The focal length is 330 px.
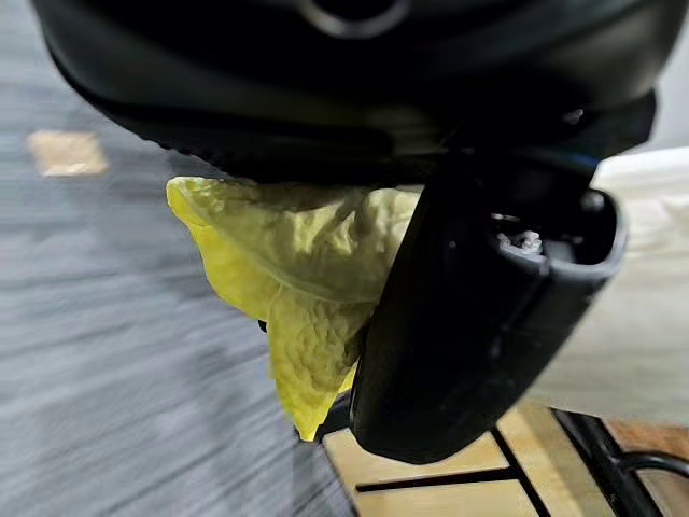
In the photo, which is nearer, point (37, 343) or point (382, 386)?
point (382, 386)

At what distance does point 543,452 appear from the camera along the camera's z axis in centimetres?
36.5

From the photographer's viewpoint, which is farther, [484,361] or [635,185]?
[635,185]

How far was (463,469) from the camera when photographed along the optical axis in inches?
17.50

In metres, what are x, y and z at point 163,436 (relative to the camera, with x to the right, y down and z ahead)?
(-0.349, 0.296, 0.576)

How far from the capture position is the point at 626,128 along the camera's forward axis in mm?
51

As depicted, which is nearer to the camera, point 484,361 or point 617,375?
point 484,361

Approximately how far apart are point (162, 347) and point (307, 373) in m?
0.683

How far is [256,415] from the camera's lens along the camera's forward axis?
2.264 feet

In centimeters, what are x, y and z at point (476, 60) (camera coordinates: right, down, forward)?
(1.5, -2.7, 4.2)

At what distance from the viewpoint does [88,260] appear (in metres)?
0.644

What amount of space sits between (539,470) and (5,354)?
78.2 centimetres

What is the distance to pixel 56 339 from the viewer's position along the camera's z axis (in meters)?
0.553

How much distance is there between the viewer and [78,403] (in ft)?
1.735

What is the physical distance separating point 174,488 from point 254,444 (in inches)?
5.87

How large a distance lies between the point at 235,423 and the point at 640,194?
733 millimetres

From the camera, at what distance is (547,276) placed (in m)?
0.046
